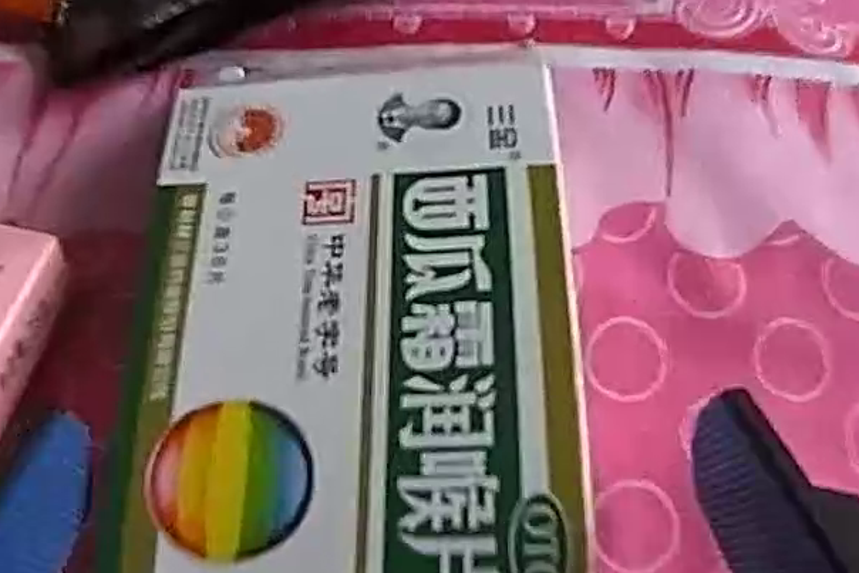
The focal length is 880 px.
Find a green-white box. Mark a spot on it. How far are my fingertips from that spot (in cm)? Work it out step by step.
Where the fingertips would meet: at (396, 419), depth ≈ 12.9 cm
Green-white box: at (357, 366), depth ≈ 11.2 cm
Ahead = object depth - fingertip depth = 11.2 - 12.9 = -1.7 cm
Right of the fingertips ≈ -0.5 cm
Down from the fingertips ≈ -1.2 cm
Distance = √(ahead² + right² + down²) = √((-1.7)² + (-0.5)² + (-1.2)²) = 2.1 cm
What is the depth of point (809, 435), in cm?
12.5
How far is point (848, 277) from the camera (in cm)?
14.1
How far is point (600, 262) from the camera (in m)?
0.147
